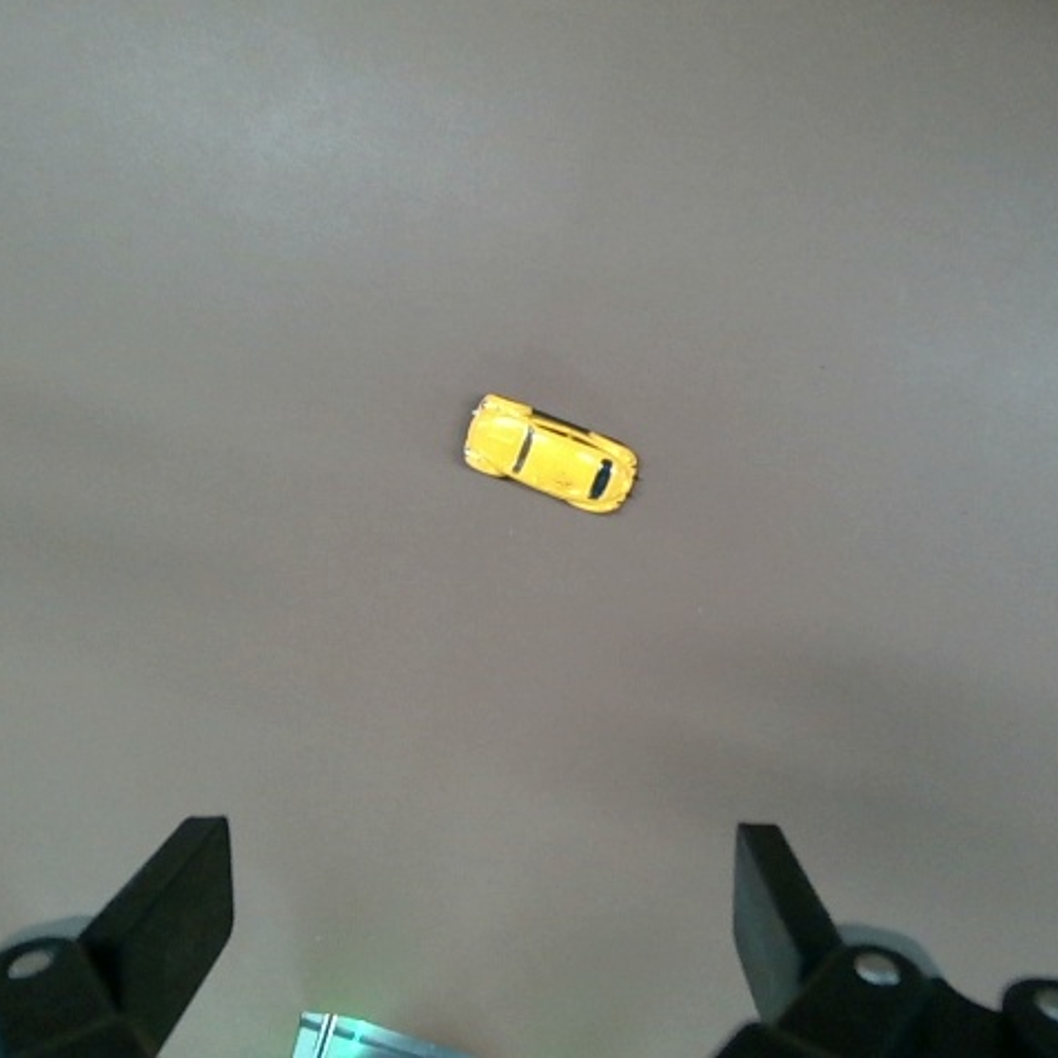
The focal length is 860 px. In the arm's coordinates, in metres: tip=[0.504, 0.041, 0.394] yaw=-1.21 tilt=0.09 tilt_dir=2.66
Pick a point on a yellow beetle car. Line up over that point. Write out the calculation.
Yellow beetle car: at (546, 458)
Where the gripper would land: (563, 514)
Error right in the picture ≈ -0.009 m
Error up in the picture ≈ 0.040 m
Picture right, in the arm's axes = (cos(yaw), sin(yaw)) = (cos(-1.21), sin(-1.21)) = (0.353, -0.936)
Picture up, in the arm's axes = (-sin(yaw), cos(yaw)) = (0.936, 0.353)
Move = error right · picture right + error up · picture up = -0.009 · (0.353, -0.936) + 0.040 · (0.936, 0.353) = (0.034, 0.023) m
New position = tip + move = (0.504, 0.041) + (0.034, 0.023) = (0.538, 0.064) m
Distance to move = √(0.034² + 0.023²) = 0.041 m
Lined up already (within 0.02 m)? 0.041 ≥ 0.02, so no
